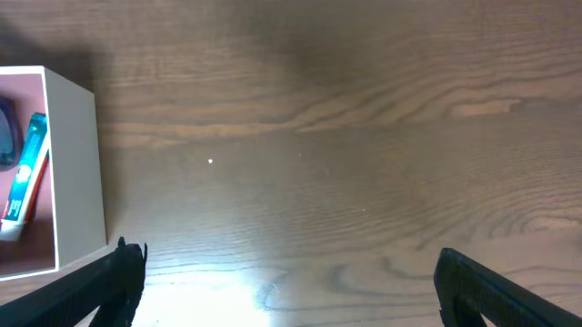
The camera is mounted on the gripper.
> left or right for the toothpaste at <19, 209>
Left.
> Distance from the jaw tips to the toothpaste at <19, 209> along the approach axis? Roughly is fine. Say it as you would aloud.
Twenty centimetres.
